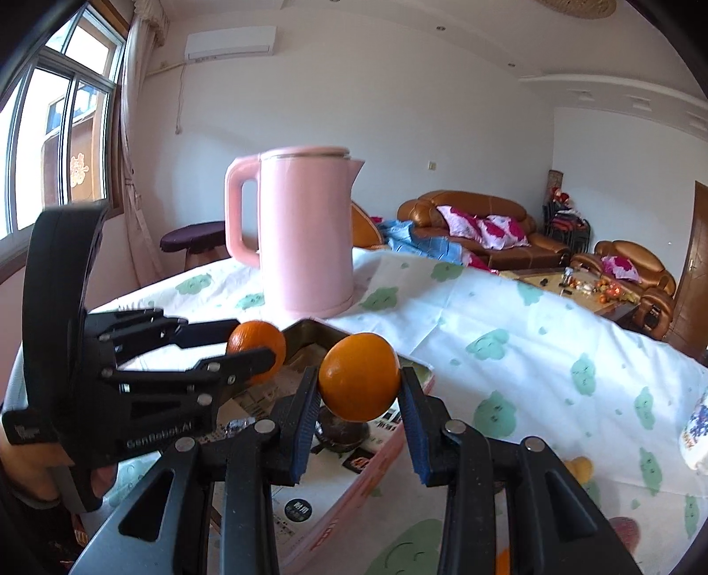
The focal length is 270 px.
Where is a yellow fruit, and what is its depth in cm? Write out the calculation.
Pixel: (359, 378)
Endpoints: (359, 333), (359, 422)
Size in the image = 422 - 333 = 89 px
Physical size: about 3.7 cm
Distance = focal length * physical size / size in the image = 270 * 3.7 / 89 = 11.2 cm
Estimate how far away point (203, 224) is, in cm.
196.6
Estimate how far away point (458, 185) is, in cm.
278.5
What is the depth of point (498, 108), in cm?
249.8
